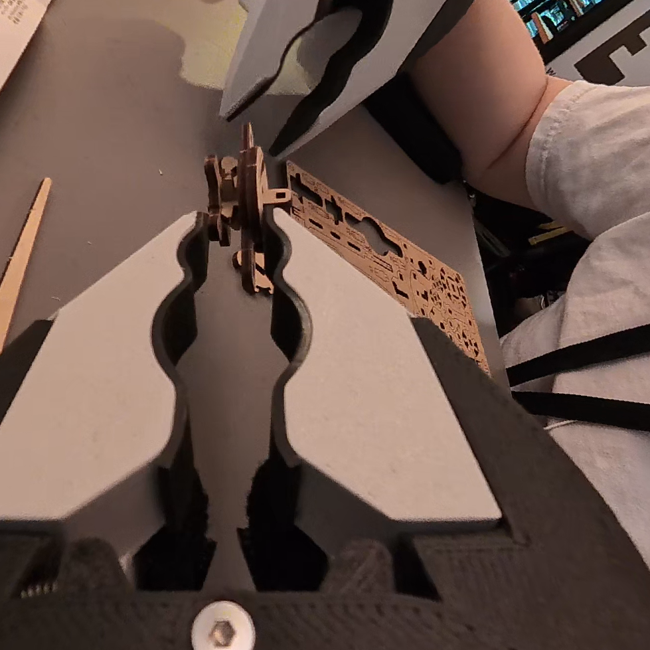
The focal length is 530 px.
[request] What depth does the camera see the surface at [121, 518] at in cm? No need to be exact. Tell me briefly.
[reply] The surface at [121, 518] sits about 7 cm away.
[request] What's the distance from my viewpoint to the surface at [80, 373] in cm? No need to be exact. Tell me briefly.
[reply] 8 cm or so.
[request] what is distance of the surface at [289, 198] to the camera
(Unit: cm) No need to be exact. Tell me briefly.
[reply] 15 cm from the camera.
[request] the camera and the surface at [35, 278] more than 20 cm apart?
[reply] No.
